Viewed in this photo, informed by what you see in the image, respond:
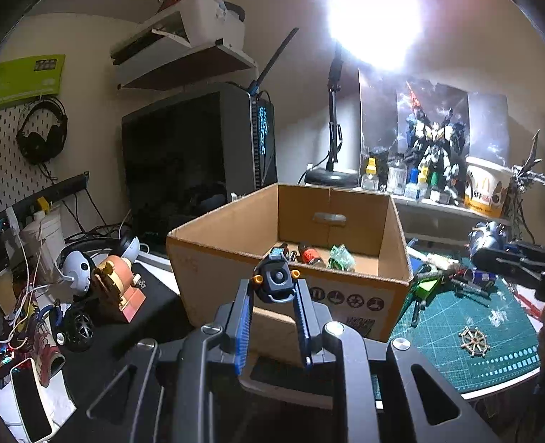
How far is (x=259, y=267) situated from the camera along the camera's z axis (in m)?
0.12

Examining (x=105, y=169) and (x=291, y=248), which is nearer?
(x=291, y=248)

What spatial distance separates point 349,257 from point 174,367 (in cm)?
41.8

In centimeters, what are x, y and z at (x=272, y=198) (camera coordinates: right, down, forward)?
(0.0, -5.4, 50.9)

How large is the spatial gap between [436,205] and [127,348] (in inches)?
28.19

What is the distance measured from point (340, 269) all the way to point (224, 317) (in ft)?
1.22

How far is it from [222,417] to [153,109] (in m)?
0.71

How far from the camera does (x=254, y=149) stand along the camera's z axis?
496 millimetres

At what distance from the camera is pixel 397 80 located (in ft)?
1.66

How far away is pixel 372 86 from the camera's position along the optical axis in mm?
492

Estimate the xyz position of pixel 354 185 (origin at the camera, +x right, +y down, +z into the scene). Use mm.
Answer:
(216, -95, 545)

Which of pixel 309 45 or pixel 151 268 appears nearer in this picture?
pixel 151 268

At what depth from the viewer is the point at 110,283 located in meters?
0.27

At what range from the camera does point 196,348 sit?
64 mm

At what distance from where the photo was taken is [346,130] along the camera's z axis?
2.026 feet

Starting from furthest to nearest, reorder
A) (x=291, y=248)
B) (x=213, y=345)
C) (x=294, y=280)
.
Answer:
(x=291, y=248) → (x=294, y=280) → (x=213, y=345)

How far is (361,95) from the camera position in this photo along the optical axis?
487 mm
